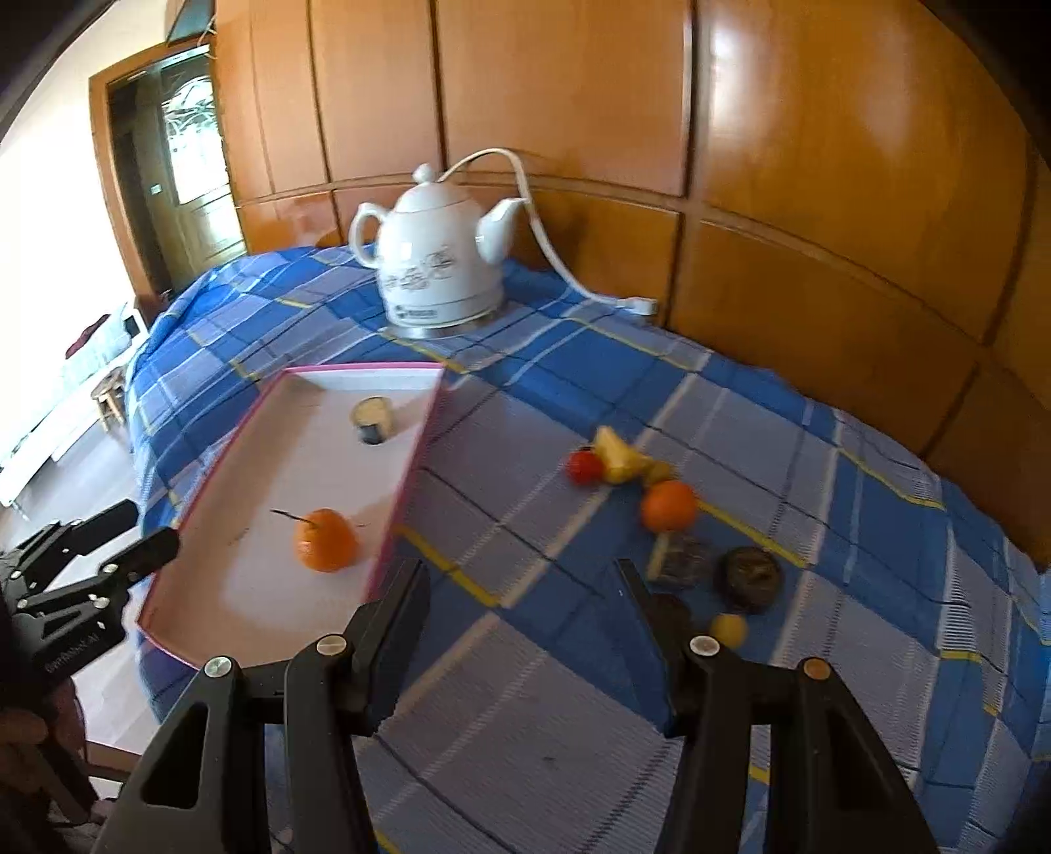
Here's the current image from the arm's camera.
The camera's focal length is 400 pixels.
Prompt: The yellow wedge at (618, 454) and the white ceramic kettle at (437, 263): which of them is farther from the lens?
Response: the white ceramic kettle

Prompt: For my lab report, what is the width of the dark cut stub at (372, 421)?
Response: 3.4 centimeters

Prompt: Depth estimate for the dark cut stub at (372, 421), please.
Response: 31.4 centimeters

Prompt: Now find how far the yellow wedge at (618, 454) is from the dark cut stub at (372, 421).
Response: 19.5 centimeters

